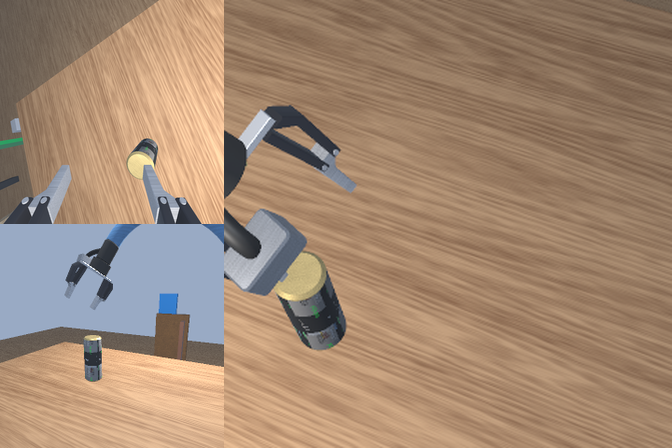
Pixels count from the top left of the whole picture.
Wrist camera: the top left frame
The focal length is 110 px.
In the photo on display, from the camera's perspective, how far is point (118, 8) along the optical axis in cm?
139.0

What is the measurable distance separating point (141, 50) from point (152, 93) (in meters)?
0.14

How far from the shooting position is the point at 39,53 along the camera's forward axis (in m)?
2.01

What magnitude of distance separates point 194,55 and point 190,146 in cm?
23.2

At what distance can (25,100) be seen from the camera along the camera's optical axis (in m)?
0.59

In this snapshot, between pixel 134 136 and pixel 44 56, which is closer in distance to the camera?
pixel 134 136

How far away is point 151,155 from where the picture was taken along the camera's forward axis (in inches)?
8.65

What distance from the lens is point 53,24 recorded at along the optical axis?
1.87 meters

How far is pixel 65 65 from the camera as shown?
5.723 feet

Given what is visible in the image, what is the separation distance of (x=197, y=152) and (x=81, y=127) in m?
0.37

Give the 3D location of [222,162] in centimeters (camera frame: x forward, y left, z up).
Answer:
(26.4, -25.7, -11.7)

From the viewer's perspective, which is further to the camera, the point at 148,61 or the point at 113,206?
the point at 113,206

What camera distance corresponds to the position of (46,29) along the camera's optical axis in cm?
194.6

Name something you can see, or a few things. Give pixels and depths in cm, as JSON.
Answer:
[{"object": "can", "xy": [142, 157], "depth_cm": 21.0}]

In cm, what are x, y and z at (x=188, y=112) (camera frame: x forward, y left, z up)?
(29.4, -19.7, -0.3)

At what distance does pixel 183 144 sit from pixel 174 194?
0.447 ft

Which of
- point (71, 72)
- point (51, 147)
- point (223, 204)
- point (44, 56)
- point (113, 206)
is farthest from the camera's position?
point (44, 56)

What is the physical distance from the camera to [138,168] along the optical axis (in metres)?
0.21
